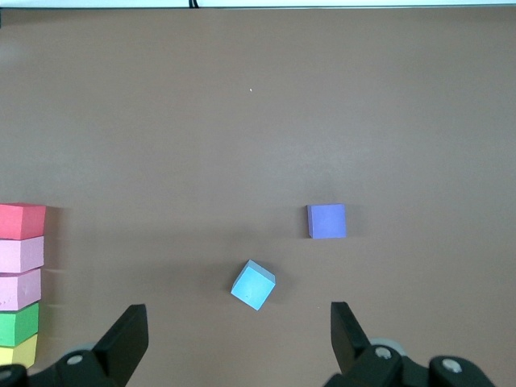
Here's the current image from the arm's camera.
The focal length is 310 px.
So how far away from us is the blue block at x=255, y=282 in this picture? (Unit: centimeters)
Approximately 56.3 centimeters.
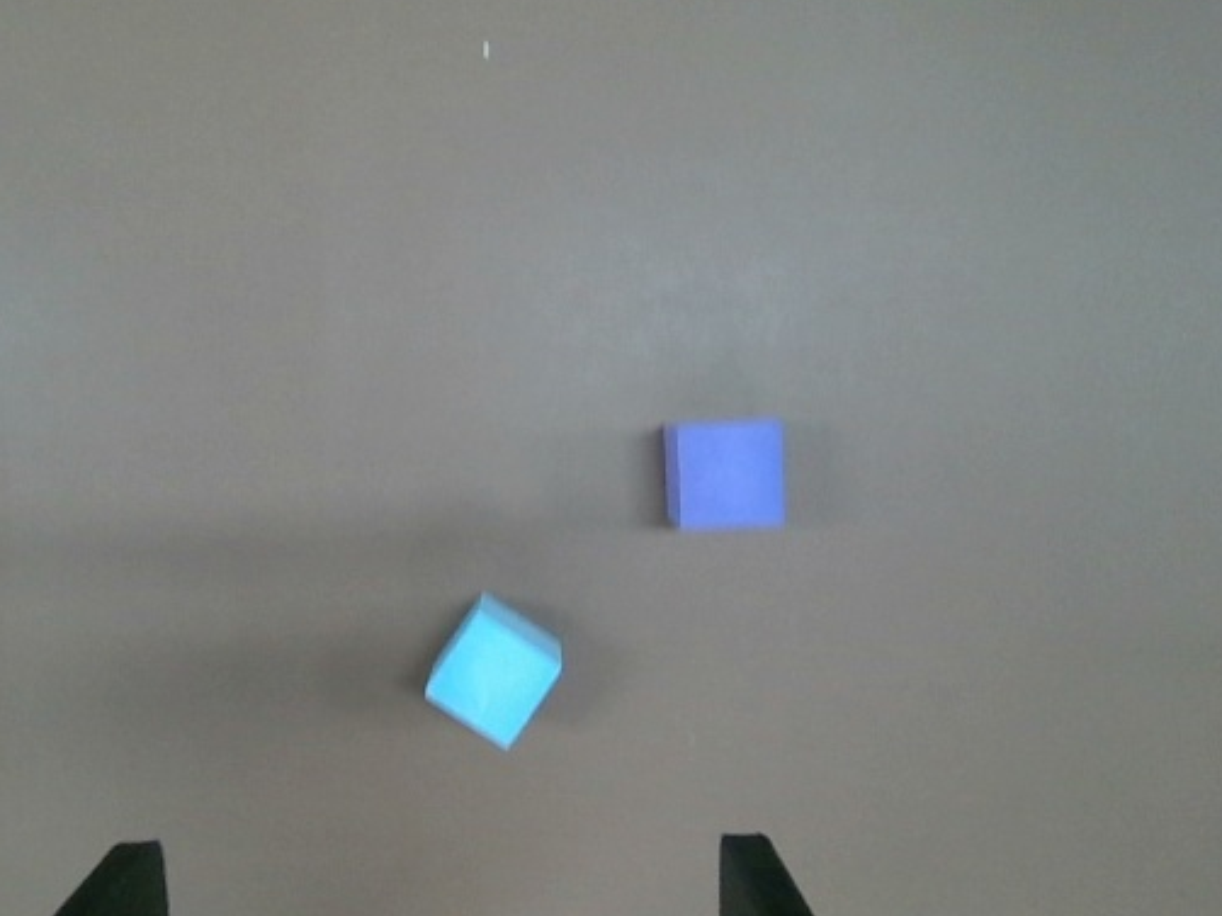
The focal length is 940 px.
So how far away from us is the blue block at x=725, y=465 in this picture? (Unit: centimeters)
Approximately 53.4 centimeters.
